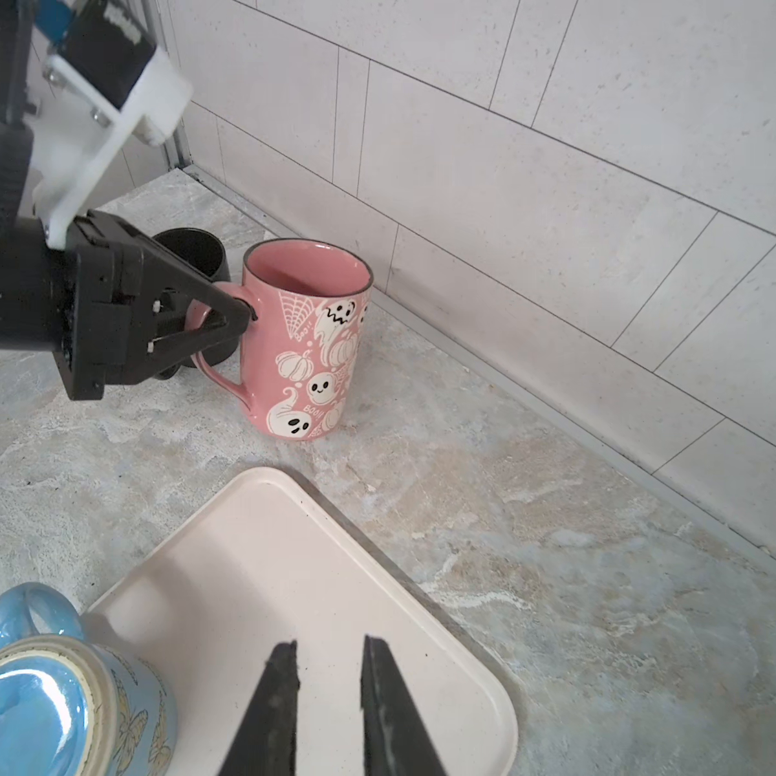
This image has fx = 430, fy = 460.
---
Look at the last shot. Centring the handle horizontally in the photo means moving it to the right.
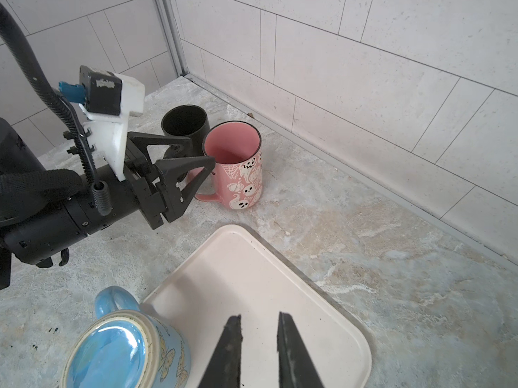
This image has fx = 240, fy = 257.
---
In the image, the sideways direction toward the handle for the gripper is left.
